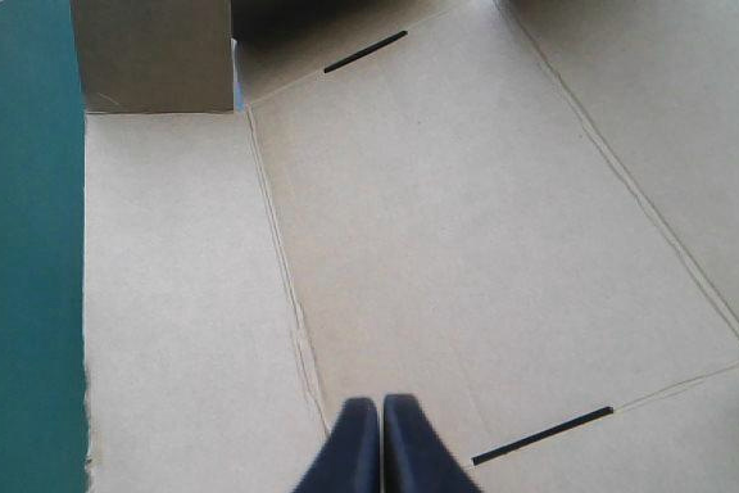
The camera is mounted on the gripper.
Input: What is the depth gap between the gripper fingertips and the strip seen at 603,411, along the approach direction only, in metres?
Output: About 0.130 metres
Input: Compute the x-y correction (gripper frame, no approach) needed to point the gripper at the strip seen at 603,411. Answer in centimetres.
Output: Right: 9.7 centimetres, then down: 7.7 centimetres
